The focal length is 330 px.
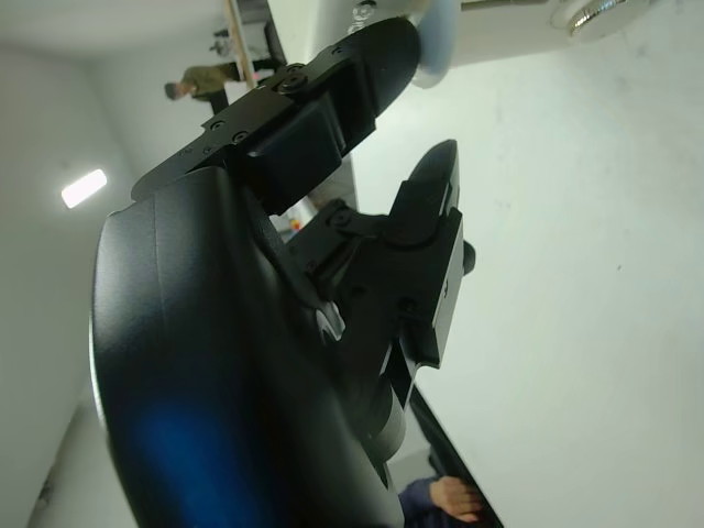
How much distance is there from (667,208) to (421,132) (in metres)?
0.25

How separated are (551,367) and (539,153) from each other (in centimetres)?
17.9

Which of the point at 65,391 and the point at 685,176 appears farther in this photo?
the point at 65,391

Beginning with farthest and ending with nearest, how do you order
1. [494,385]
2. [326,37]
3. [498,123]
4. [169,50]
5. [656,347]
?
[169,50]
[494,385]
[498,123]
[656,347]
[326,37]

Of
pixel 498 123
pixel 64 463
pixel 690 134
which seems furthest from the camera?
pixel 64 463

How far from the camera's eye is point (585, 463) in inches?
10.65

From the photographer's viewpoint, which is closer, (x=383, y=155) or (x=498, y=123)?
(x=498, y=123)

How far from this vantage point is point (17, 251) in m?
2.08

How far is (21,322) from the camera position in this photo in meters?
2.03

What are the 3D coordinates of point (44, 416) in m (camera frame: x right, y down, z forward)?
(-1.929, 1.039, 2.058)

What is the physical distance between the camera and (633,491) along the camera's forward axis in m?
0.23

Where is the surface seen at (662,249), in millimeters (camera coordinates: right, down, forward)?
(166, -3, 167)

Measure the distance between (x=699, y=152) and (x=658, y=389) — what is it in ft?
0.46

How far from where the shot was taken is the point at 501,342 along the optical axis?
0.34m

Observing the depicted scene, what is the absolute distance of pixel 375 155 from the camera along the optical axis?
52.9cm

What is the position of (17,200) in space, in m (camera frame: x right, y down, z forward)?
(-2.174, -0.364, 2.130)

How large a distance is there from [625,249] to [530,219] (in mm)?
69

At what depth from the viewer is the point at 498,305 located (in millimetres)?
325

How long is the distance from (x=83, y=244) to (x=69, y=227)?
164mm

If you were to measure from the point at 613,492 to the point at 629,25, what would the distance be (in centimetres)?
32.0

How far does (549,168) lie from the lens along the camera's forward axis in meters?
0.22

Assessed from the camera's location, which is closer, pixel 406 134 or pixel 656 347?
pixel 656 347

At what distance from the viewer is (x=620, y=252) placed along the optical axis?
0.19 meters
